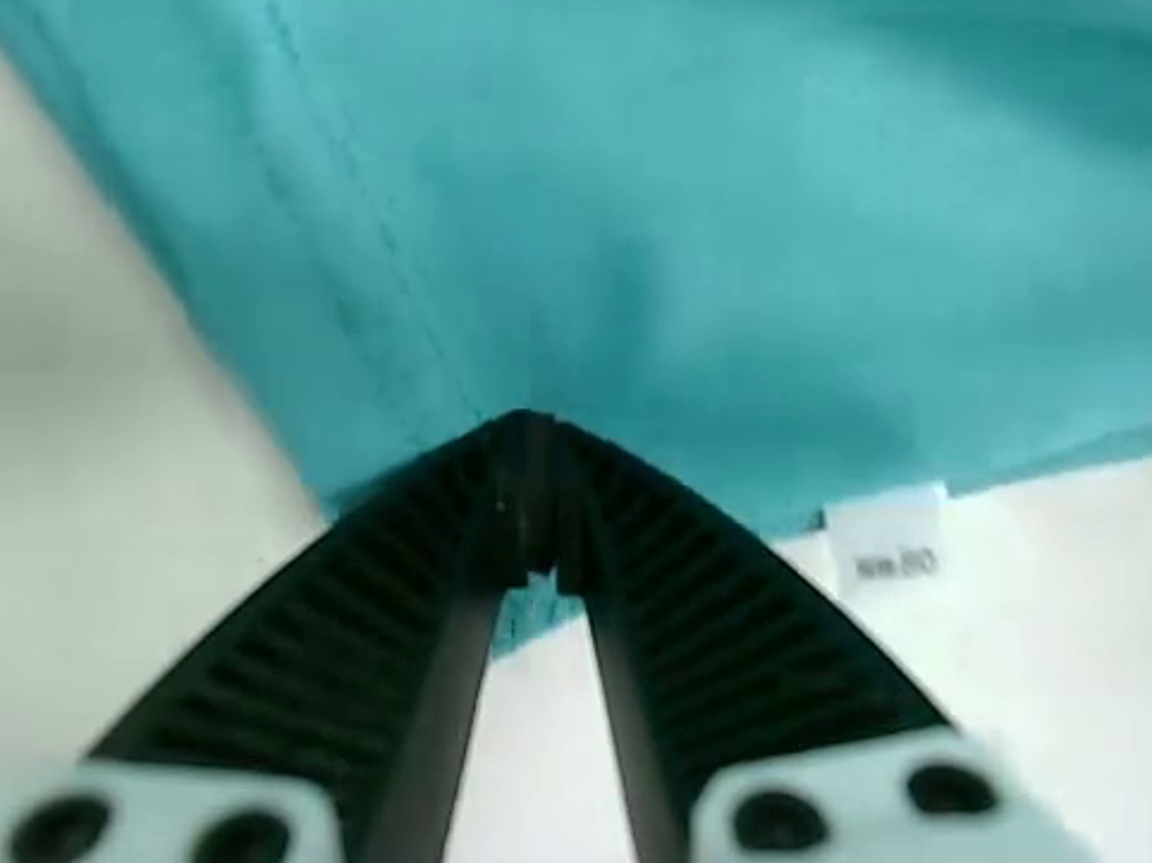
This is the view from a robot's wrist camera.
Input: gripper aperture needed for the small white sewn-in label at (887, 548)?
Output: 1.4 cm
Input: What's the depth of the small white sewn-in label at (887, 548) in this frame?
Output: 13.3 cm
